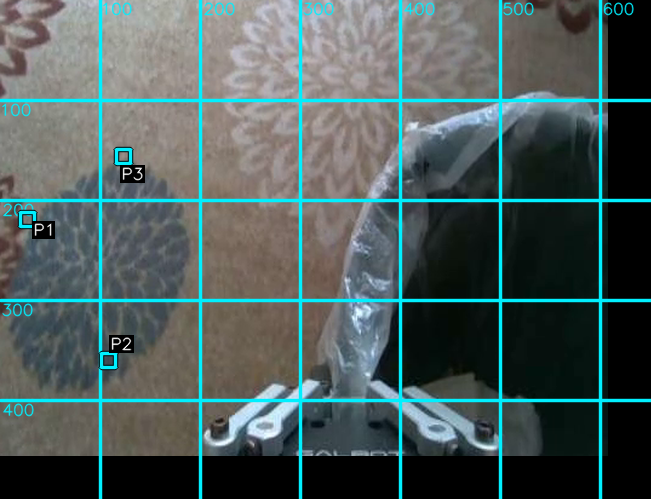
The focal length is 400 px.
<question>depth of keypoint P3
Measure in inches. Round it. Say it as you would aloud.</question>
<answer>twenty-six inches</answer>
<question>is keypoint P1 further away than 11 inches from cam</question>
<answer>yes</answer>
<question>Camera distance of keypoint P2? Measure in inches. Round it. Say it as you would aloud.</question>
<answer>twenty-two inches</answer>
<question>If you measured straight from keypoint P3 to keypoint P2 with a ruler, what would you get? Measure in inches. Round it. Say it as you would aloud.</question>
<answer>ten inches</answer>
